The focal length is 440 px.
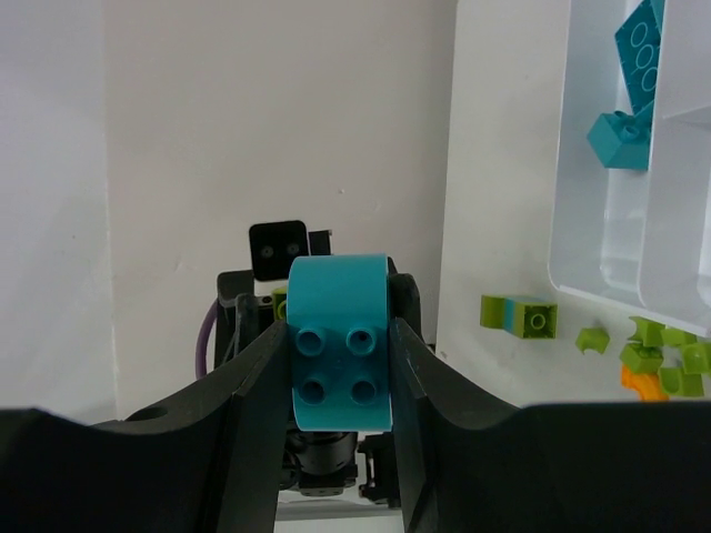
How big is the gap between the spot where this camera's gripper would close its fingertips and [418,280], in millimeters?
658

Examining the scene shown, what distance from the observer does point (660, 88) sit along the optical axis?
0.726 ft

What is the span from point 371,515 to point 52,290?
663 millimetres

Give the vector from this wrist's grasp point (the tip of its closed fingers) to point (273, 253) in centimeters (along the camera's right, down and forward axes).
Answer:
(-5.5, -3.1, 16.8)

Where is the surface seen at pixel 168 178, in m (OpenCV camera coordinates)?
(-0.307, -0.149, 0.710)

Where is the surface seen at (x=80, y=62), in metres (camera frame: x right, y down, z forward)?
(-0.437, -0.327, 0.685)

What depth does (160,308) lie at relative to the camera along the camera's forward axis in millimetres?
744

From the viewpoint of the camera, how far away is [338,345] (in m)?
0.137

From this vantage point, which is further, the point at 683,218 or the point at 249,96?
the point at 249,96

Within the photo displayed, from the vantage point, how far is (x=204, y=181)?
718 millimetres

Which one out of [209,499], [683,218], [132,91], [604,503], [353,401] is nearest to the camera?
[604,503]

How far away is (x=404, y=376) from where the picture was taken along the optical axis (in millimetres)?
95

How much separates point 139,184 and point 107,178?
50 millimetres

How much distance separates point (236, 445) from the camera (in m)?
0.075

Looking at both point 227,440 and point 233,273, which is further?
point 233,273

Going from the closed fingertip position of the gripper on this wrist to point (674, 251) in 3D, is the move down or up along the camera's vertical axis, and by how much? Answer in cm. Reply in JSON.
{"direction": "up", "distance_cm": 2.9}

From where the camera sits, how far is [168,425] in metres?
0.063

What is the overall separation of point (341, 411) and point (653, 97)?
249 millimetres

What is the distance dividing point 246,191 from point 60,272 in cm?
34.9

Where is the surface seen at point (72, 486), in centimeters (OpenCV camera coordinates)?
(-2.5, 1.9, 3.9)

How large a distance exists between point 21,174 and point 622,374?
34.05 inches

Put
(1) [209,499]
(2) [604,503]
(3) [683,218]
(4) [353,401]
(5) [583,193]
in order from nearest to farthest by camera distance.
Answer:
(2) [604,503] → (1) [209,499] → (4) [353,401] → (3) [683,218] → (5) [583,193]

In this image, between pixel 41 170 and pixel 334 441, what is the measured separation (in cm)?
70.1

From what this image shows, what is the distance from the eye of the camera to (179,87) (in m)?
0.689

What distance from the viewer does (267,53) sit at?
698mm

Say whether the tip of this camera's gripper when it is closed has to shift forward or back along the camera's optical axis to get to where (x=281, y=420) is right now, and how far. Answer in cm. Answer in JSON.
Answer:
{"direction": "back", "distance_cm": 3.3}

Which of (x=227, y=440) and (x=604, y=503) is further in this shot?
(x=227, y=440)
